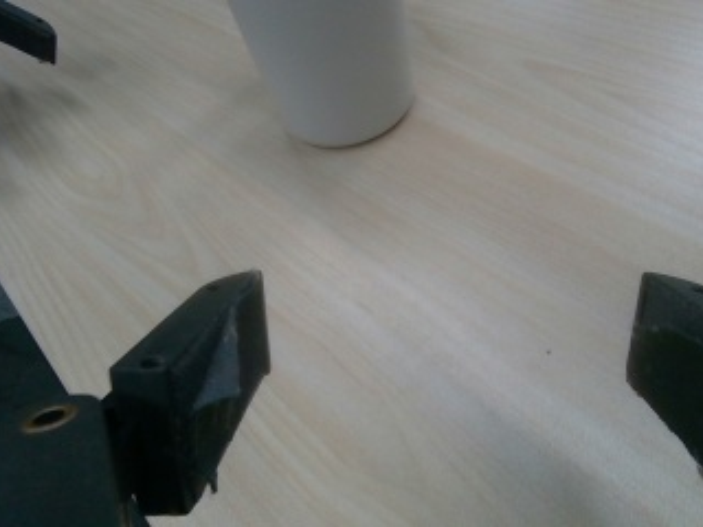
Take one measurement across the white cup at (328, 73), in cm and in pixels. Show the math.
Physical size ≈ 6.7 cm
Endpoints: (262, 73), (409, 73)
Size in the image = 409 − 262 = 147 px
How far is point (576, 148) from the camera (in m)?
0.211
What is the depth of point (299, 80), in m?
0.207
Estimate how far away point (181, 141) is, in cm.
25.8
